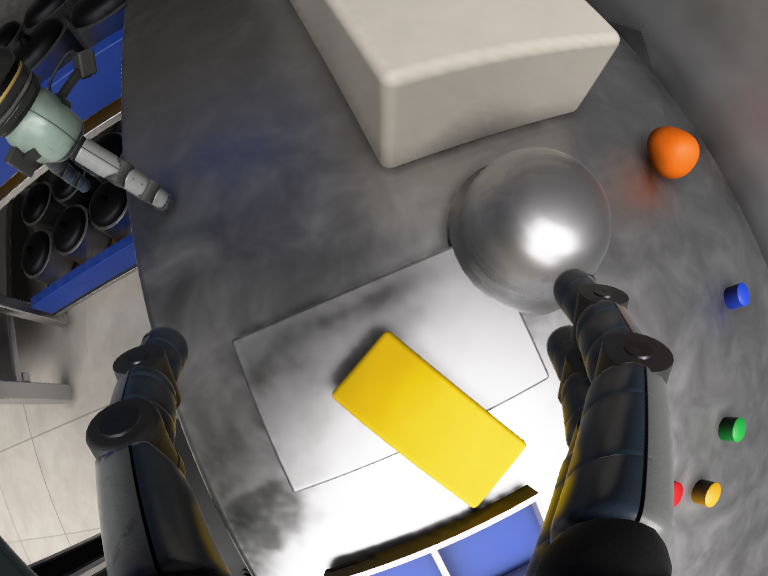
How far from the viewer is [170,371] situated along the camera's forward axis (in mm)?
105

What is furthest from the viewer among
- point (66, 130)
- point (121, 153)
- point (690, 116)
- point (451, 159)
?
point (121, 153)

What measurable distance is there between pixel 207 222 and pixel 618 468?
1.135 feet

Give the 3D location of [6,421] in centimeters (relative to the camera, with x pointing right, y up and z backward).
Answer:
(-178.0, -62.9, -107.5)

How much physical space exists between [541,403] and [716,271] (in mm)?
267

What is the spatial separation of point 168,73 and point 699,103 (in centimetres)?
69.1

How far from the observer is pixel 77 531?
0.986m

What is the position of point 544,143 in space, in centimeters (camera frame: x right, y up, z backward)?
(16.0, 14.4, -33.7)

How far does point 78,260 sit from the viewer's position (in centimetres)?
103.7

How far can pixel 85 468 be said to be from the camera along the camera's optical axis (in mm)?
1057

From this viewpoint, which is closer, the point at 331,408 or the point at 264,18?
the point at 331,408

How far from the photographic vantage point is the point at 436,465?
23.3 centimetres

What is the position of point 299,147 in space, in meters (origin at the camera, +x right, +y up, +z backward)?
(-0.079, 0.131, -0.333)

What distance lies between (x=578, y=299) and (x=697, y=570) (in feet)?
1.453

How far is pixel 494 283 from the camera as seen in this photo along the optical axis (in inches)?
10.95

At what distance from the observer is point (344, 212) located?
0.318m

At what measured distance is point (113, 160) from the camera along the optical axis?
0.835ft

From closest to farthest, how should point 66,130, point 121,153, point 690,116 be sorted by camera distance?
point 66,130
point 690,116
point 121,153

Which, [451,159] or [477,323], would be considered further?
[451,159]

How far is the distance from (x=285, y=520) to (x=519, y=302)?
0.256 m

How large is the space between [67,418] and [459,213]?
167.2 cm

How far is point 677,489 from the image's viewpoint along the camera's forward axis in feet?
0.777

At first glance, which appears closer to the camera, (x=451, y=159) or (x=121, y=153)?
(x=451, y=159)
